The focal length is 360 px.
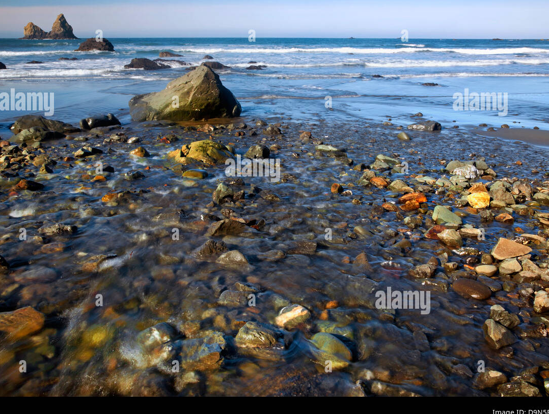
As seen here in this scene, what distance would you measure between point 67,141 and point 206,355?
8041mm

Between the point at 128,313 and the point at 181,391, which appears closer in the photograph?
the point at 181,391

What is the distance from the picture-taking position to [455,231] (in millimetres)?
4645

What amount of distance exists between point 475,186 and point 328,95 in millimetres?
11344

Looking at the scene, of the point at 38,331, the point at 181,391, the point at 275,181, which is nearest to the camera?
the point at 181,391

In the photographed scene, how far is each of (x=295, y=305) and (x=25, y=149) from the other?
296 inches

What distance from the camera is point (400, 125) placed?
428 inches

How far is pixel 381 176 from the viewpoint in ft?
21.8

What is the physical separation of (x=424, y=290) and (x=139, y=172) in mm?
5013

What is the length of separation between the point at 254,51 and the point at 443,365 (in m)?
51.2

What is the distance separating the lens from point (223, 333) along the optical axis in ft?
9.95

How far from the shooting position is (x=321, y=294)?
361 cm

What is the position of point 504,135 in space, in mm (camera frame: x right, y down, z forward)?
(6119, -1924, 10041)

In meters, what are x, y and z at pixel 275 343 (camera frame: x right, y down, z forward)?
(0.00, 1.08, 2.94)

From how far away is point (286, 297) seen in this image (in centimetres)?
353

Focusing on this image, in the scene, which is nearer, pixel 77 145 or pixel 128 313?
pixel 128 313

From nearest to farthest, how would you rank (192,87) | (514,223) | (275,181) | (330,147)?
(514,223) → (275,181) → (330,147) → (192,87)

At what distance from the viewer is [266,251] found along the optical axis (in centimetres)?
428

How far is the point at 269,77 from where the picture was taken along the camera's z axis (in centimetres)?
2269

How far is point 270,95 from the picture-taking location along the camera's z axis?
16.0m

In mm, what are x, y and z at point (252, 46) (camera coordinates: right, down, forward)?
(-3614, -26629, 59124)

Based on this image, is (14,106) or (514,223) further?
(14,106)

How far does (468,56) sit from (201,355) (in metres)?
52.3
